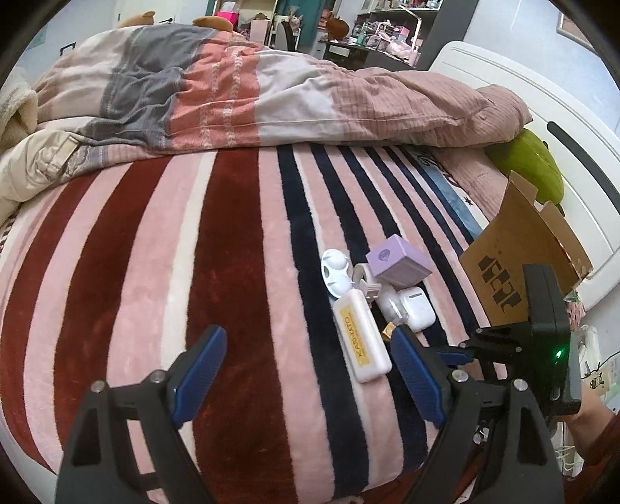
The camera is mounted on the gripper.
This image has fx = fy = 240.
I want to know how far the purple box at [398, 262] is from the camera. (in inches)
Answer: 7.8 in
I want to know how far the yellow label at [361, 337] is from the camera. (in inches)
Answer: 7.5 in
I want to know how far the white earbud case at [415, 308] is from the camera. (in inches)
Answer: 9.3 in
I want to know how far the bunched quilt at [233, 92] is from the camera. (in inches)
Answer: 12.7 in
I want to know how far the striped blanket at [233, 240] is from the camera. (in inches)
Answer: 9.7 in
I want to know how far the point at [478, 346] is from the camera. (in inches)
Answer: 7.0 in
